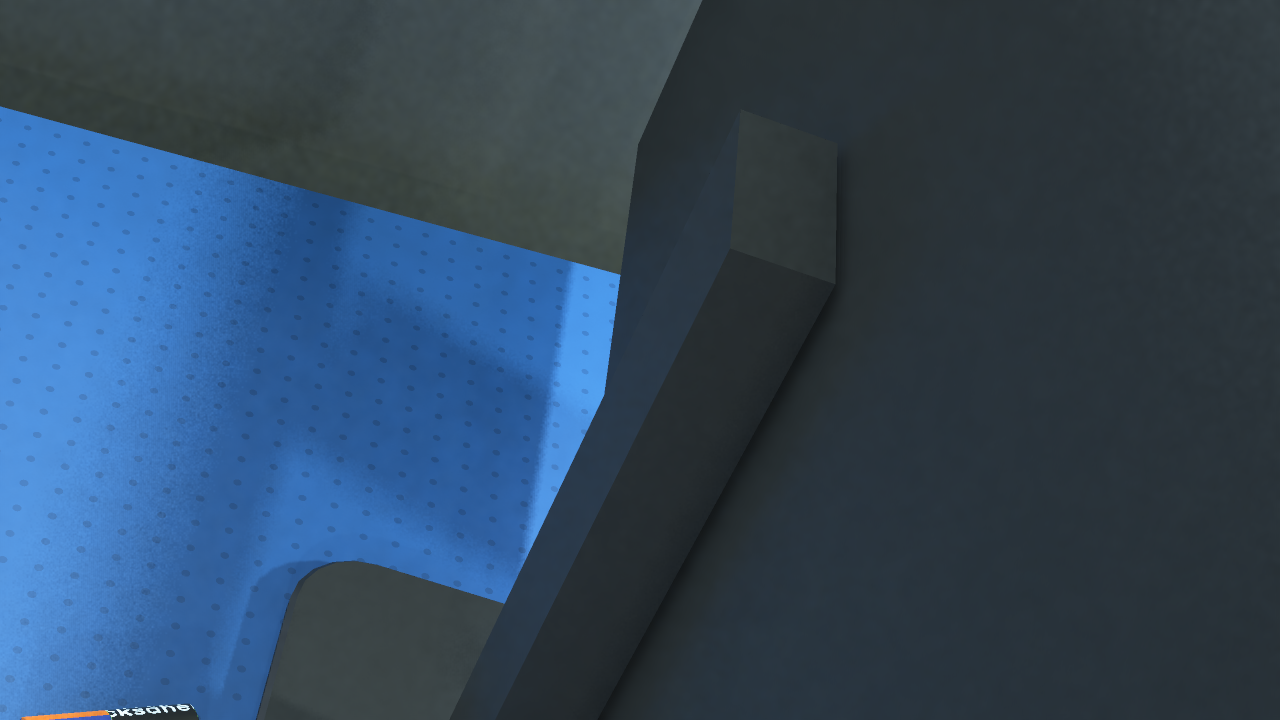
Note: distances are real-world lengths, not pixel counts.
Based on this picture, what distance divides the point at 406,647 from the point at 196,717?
89mm

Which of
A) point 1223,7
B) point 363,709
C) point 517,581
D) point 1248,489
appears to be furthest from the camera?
point 363,709

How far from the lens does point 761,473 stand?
503mm

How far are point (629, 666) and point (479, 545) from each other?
21.9 cm

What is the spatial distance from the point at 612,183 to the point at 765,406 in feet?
1.544

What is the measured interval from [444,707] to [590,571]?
0.599ft

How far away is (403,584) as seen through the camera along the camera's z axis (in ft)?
2.449

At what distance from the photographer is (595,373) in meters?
0.876

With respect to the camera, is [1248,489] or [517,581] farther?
[517,581]

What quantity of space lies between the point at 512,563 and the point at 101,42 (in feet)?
0.994

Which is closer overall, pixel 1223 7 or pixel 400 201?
pixel 1223 7

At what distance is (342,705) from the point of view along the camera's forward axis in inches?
27.57

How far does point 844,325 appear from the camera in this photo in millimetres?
473

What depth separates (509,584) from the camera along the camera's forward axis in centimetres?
77.8

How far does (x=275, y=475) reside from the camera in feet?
2.546

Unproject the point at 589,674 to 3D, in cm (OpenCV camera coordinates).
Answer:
(-1.3, 8.2, 57.4)

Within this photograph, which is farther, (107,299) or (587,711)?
(107,299)

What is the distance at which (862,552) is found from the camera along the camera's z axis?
408 mm

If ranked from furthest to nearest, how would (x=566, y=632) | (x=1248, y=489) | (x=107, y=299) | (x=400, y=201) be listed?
1. (x=400, y=201)
2. (x=107, y=299)
3. (x=566, y=632)
4. (x=1248, y=489)

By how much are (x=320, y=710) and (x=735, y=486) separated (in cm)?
22.7

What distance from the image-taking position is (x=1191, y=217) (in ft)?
1.010

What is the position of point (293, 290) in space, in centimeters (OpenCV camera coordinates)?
(-13.4, -2.7, 84.9)

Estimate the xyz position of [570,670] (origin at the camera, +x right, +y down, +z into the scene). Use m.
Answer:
(-0.018, 0.081, 0.574)
